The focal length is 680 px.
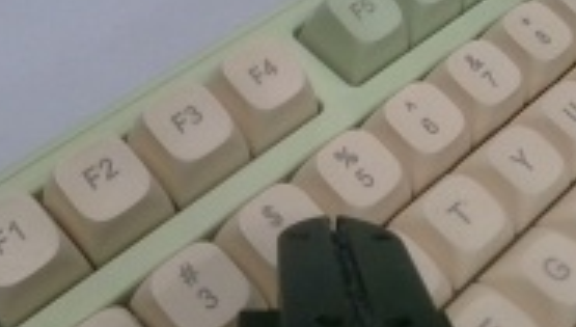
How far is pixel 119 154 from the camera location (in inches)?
4.67

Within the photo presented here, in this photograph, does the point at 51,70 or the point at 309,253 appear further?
the point at 51,70

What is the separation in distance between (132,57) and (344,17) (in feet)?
0.223

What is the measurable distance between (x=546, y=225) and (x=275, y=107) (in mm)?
56

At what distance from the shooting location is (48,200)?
116 mm

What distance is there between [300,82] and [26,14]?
99 mm

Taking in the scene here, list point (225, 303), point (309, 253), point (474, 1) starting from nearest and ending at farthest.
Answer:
point (309, 253)
point (225, 303)
point (474, 1)

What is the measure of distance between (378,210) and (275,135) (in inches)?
1.00

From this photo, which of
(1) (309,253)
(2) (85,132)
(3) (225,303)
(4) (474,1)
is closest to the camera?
(1) (309,253)

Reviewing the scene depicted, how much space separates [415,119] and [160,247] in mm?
55

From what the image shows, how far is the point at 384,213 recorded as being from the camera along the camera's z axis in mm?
126

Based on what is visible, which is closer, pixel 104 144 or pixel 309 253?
pixel 309 253

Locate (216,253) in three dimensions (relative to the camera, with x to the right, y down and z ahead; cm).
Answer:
(-1.2, 1.5, 11.2)

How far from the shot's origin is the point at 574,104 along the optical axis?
0.145 metres

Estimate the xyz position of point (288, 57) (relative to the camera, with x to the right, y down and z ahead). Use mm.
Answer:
(0, -21, 137)

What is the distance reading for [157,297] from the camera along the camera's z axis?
106mm

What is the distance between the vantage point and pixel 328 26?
0.146 m

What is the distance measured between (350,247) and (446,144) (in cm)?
5.2

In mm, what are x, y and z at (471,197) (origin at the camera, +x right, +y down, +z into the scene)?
(34, 7, 128)

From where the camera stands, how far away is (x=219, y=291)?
0.358 ft

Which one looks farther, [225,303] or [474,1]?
[474,1]

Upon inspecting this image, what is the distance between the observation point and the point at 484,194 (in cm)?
12.9

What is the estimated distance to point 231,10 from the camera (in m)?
0.199
